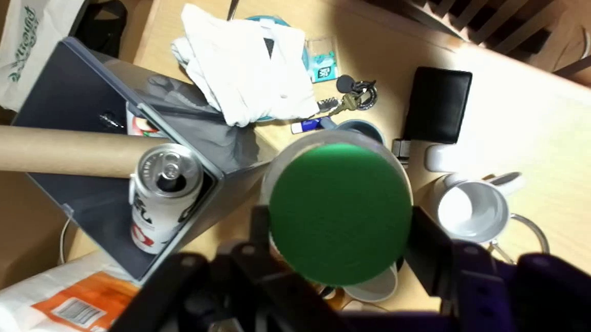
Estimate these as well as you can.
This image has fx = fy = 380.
Question: To grasp the wallet seen at (439, 105), what opening width is needed?
Answer: 0.081 m

Question: For the wallet seen at (439, 105) and the round green lid seen at (339, 213), which is farther from the camera?
Answer: the wallet

Question: Measure how far the round green lid seen at (339, 213) and the wallet seen at (439, 105) are from each other.
Answer: 0.507 m

